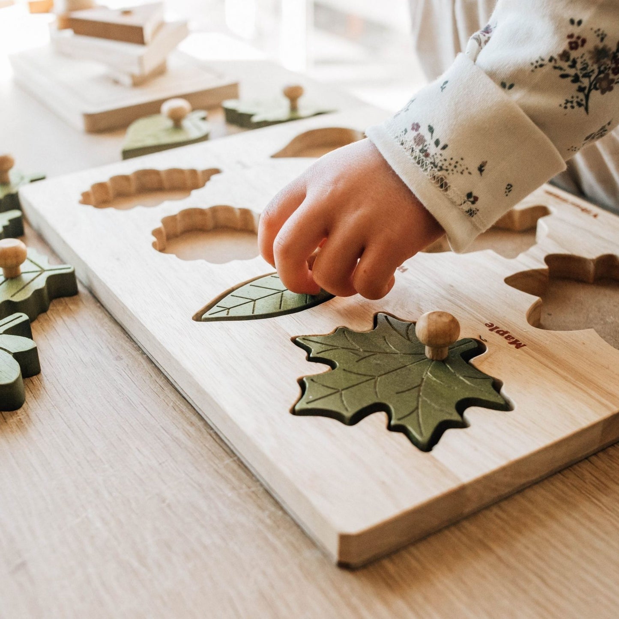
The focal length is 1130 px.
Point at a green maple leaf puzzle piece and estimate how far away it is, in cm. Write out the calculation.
Position in the image: (394, 381)
Edges: (294, 342), (507, 403)
Size in pixels = sqrt((507 - 294)^2 + (403 - 342)^2) = 222 px
Actual size: about 8.7 cm
Distance from the camera = focal length * actual size / size in pixels = 1130 * 8.7 / 222 = 44.3 cm
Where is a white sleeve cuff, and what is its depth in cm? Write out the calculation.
Position in the image: (467, 150)
Edges: (409, 102), (524, 197)
Size in pixels = sqrt((524 - 409)^2 + (197 - 102)^2) = 149 px
Actual size: about 6.0 cm
Distance from the camera = focal length * actual size / size in pixels = 1130 * 6.0 / 149 = 45.5 cm
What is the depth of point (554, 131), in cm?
45.6
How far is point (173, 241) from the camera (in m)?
0.585
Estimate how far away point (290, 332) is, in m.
0.475
